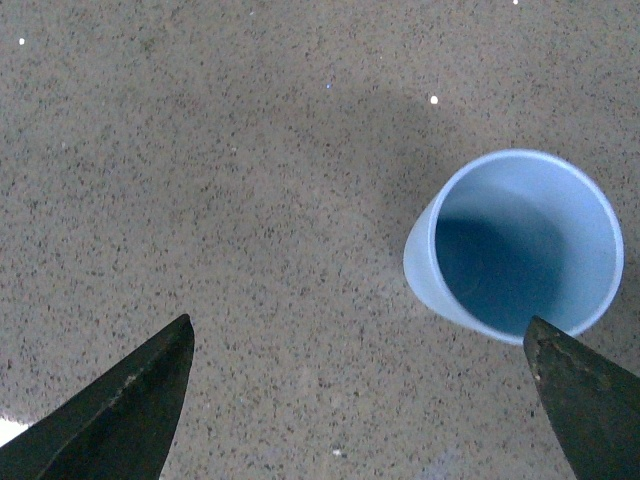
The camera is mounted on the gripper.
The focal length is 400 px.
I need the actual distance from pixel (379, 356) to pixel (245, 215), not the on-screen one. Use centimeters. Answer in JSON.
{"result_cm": 12.4}
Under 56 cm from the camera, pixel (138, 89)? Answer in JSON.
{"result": true}
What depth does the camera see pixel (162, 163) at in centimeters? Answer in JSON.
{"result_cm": 26.8}
